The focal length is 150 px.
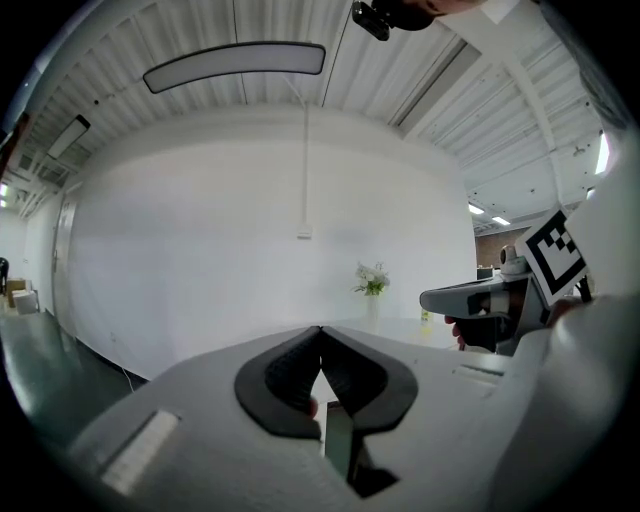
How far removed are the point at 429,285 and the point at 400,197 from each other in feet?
2.52

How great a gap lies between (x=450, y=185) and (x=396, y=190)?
0.87 m

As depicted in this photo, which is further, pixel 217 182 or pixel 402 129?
pixel 402 129

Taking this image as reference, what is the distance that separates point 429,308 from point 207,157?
1.43 metres

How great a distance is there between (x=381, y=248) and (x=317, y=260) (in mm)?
467

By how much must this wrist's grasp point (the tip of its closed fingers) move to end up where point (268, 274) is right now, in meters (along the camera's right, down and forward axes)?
(-0.314, 0.055, 0.763)

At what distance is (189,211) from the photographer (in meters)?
0.80

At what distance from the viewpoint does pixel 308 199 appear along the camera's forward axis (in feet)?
3.13

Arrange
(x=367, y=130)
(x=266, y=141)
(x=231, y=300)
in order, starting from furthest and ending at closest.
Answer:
(x=367, y=130)
(x=266, y=141)
(x=231, y=300)

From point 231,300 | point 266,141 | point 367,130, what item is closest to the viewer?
point 231,300

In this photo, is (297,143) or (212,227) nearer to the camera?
(212,227)

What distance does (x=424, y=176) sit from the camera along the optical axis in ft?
3.89

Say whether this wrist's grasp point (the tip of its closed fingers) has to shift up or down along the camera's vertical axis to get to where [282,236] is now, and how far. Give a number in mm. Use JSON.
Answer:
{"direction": "up", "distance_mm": 176}

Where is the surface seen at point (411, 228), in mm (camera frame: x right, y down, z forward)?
(736, -224, 1089)

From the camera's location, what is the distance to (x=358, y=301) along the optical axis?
962 mm

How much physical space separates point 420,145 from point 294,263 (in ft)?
5.94

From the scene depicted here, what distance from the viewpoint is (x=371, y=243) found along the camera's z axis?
3.312 feet

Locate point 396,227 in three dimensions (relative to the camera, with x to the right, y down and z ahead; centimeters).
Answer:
(58.3, -22.0, 106.1)

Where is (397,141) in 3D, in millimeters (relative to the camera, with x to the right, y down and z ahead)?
(766, -1133, 1174)

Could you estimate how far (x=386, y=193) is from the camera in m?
1.07

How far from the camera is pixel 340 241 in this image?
3.180ft

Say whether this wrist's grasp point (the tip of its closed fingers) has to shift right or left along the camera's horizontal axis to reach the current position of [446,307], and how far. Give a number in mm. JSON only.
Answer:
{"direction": "right", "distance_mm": 130}

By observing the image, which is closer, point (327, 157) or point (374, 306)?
point (374, 306)

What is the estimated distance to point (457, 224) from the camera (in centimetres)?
122.3

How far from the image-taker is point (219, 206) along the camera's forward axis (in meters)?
0.84

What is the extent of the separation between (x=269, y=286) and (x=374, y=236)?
2.530 feet

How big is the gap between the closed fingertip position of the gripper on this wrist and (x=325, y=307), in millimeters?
854
